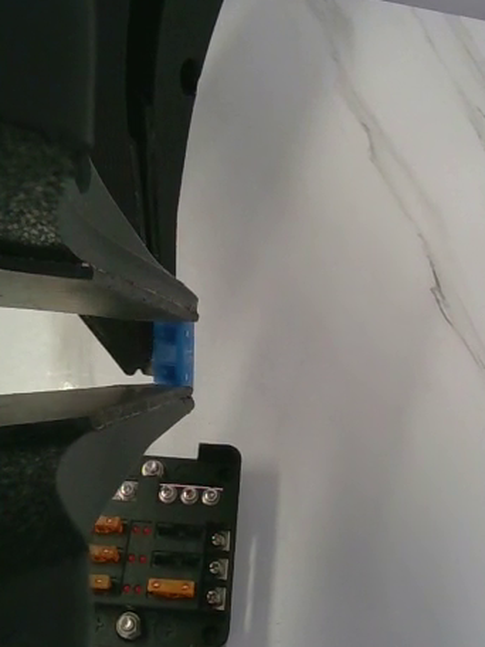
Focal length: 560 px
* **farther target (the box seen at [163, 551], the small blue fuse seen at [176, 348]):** the box
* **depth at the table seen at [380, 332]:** 34.2 centimeters
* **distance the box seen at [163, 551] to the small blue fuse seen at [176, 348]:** 13.0 centimeters
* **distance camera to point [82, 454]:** 7.4 centimeters
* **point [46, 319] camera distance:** 33.9 centimeters
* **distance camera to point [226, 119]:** 46.6 centimeters
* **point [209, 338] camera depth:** 33.5 centimeters
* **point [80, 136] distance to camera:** 3.4 centimeters
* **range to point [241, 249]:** 37.9 centimeters
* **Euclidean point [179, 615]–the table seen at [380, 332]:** 20.0 centimeters
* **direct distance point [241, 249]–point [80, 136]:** 34.7 centimeters
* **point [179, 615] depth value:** 22.3 centimeters
